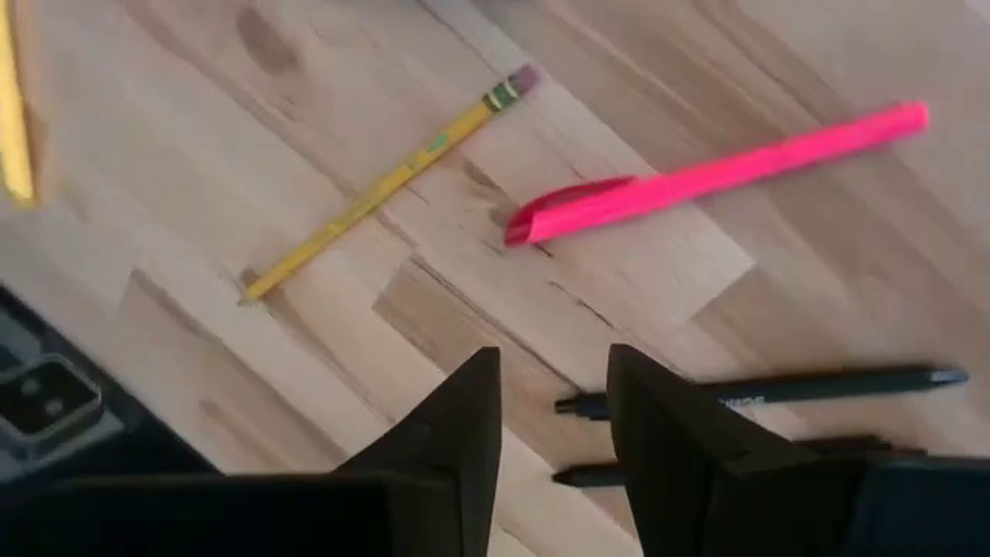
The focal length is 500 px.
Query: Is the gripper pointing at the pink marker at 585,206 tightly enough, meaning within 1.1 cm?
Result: nope
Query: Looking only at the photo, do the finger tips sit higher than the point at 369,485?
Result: Yep.
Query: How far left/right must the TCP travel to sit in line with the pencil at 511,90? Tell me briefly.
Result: Maybe 0.8 cm left.
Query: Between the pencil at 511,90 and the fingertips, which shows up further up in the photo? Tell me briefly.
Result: The pencil at 511,90 is further up in the photo.
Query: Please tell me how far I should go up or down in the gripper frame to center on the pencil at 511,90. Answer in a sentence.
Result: Move the gripper 5.6 cm up.
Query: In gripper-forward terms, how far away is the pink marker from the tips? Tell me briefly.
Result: 8.5 cm along the approach axis.
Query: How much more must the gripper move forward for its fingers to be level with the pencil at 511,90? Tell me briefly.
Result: Estimated 9.8 cm.
